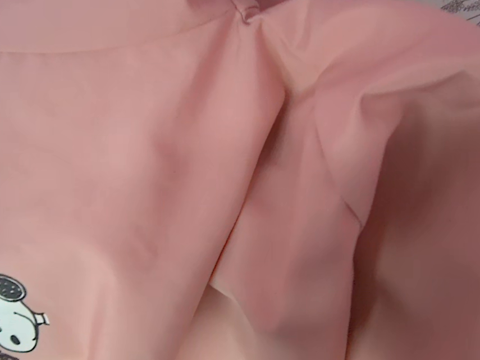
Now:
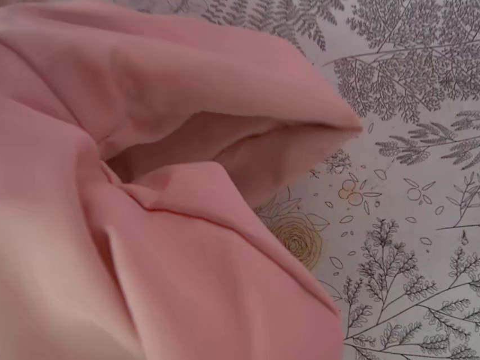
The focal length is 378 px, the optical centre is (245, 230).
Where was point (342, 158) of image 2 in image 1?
hidden
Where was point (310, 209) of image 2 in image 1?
hidden
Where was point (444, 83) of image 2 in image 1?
out of view
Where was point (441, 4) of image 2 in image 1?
out of view
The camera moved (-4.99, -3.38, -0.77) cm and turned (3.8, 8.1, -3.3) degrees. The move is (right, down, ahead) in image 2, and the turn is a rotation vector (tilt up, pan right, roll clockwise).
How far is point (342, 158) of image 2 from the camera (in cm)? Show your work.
Match in image 1: hidden, so can't triangulate
Depth by eye: about 25.9 cm
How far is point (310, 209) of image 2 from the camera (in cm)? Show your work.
Match in image 1: hidden, so can't triangulate
Depth by eye: about 25.7 cm
